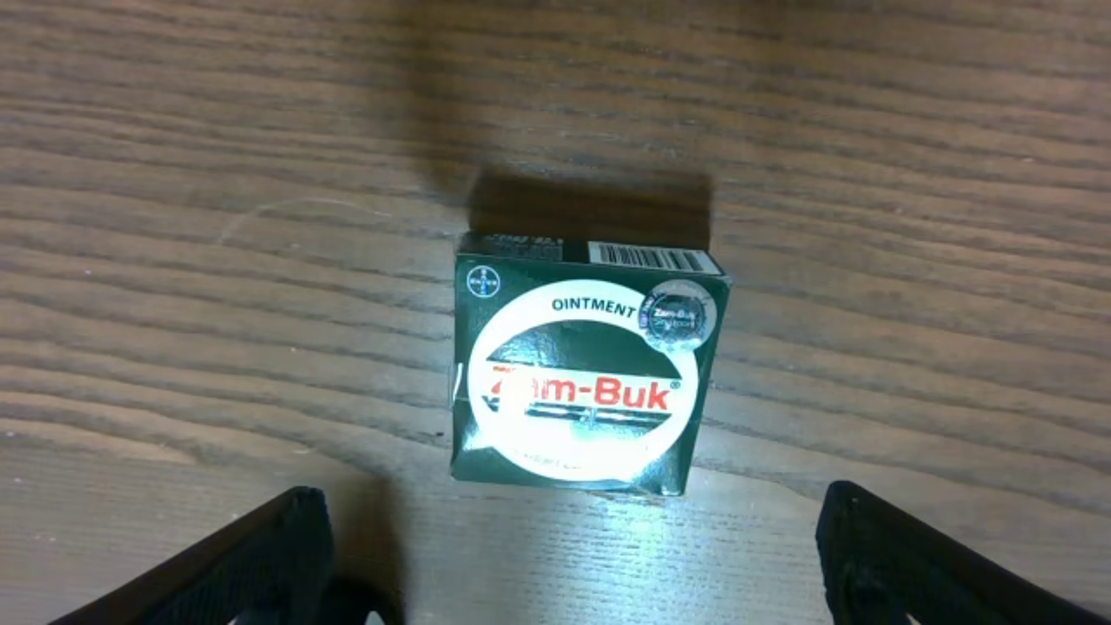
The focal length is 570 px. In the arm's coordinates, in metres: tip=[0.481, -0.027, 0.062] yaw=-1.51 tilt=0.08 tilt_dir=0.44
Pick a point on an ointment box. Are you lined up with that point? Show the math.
Ointment box: at (587, 386)
Where the gripper would land: (561, 384)
Error right in the image ≈ 0.007 m
Error up in the image ≈ 0.000 m
Image right, in the arm's axes = (cos(yaw), sin(yaw)) = (cos(-1.51), sin(-1.51)) = (0.061, -0.998)
Image up, in the arm's axes = (-sin(yaw), cos(yaw)) = (0.998, 0.061)
Move = error right × image right + error up × image up = 0.007 × (0.061, -0.998) + 0.000 × (0.998, 0.061) = (0.000, -0.007) m
Target = tip + move = (0.481, -0.027) + (0.000, -0.007) = (0.481, -0.034) m
Distance to move = √(0.000² + (-0.007)²) = 0.007 m
Lined up (within 0.02 m)? 0.007 < 0.02, so yes
